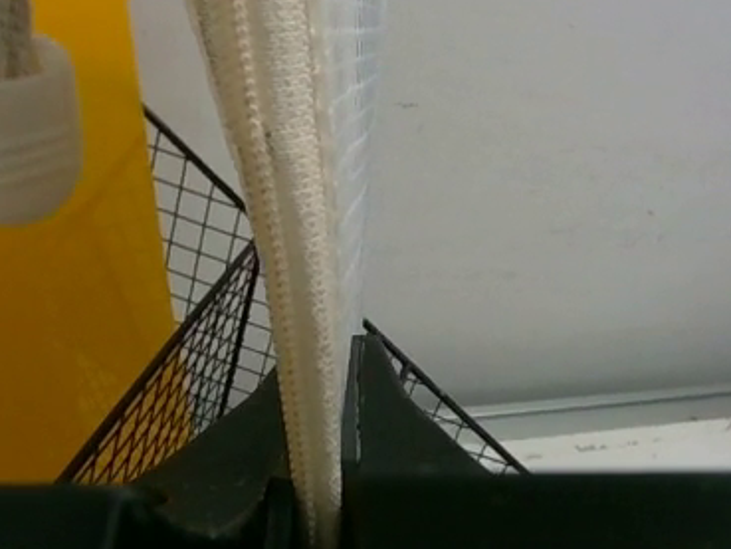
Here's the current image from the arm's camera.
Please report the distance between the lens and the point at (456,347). 22.8 in
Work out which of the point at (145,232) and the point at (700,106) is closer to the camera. the point at (145,232)
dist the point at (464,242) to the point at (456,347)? 3.7 in
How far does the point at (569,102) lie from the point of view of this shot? 19.3 in
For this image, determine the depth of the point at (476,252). 21.0 in
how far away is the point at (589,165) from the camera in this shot 20.7 in
